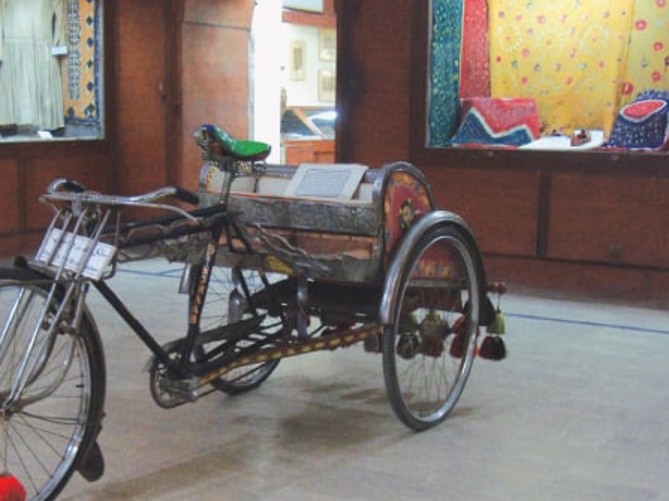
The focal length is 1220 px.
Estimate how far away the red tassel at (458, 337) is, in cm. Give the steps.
Edges: (463, 315), (456, 358)
Actual span: about 15.3 cm
Apparent span = sqrt((463 - 456)^2 + (358 - 315)^2) = 44 px
Distance = focal length * actual span / apparent span = 1220 * 15.3 / 44 = 424.2 cm
